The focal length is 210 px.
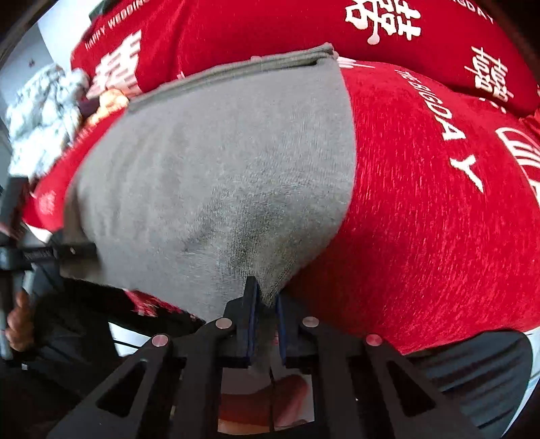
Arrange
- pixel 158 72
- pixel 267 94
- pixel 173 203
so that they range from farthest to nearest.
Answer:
pixel 158 72
pixel 267 94
pixel 173 203

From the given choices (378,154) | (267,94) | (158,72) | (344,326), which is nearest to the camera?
(344,326)

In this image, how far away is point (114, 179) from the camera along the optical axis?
0.19 metres

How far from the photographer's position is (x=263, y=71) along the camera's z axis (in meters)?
0.23

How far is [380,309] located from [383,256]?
0.03 meters

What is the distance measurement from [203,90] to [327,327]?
316mm

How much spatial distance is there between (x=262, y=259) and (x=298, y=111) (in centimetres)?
12.1

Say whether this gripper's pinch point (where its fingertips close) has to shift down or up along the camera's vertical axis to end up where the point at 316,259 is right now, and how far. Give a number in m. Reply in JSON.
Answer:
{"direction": "up", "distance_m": 0.022}

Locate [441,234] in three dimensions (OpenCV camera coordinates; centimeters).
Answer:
(10.2, 0.2, 8.8)

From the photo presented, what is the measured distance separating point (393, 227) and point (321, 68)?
224mm

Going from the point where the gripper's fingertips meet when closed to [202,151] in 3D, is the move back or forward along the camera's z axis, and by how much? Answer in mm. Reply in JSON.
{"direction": "forward", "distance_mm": 29}

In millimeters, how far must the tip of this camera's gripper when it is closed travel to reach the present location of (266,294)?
24

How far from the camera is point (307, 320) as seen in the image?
0.261 ft

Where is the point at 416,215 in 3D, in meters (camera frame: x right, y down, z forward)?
(0.087, -0.009, 0.097)

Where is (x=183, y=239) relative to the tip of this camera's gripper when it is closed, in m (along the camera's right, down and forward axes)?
(-0.056, -0.030, 0.002)

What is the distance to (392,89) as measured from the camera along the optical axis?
6.43 inches

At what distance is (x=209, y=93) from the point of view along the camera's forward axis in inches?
8.83

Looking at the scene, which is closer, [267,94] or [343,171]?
[343,171]

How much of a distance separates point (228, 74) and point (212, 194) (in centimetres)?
23.2

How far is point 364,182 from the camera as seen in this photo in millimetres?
111

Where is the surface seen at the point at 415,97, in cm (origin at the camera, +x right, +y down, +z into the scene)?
(16.8, -14.9, 15.0)

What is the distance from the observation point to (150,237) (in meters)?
0.14

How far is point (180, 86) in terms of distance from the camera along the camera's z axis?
263 millimetres

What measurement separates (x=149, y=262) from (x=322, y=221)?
0.419 ft

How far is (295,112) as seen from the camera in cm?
14.7

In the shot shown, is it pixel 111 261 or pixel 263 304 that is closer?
pixel 263 304
